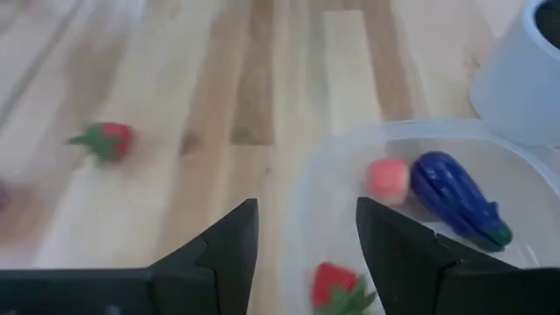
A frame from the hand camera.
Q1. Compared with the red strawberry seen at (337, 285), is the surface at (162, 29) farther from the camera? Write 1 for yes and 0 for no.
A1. 1

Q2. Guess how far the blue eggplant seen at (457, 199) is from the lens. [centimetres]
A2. 17.3

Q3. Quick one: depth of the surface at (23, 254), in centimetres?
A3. 20.6

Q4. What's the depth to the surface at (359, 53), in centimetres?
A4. 29.4

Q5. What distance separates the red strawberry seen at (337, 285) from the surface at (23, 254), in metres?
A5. 0.225

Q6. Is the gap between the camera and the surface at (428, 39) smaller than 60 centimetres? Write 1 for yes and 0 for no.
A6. 1

